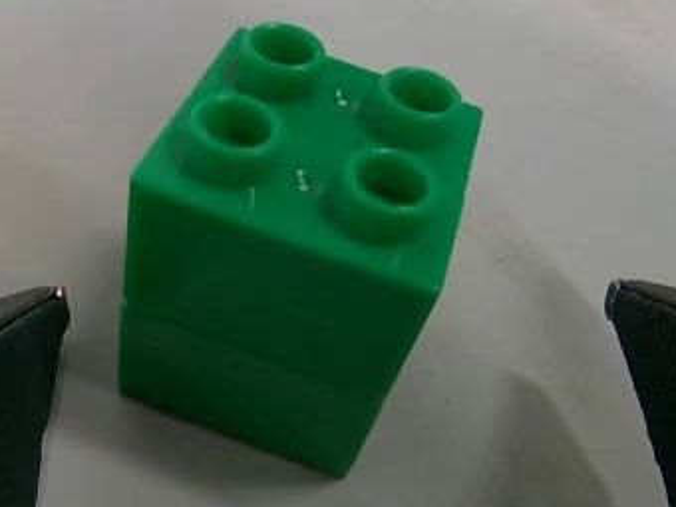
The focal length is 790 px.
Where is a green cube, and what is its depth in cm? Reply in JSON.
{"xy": [301, 241], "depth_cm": 7.6}
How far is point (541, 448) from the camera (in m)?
0.108
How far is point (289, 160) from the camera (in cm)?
8.1
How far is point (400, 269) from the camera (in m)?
0.076
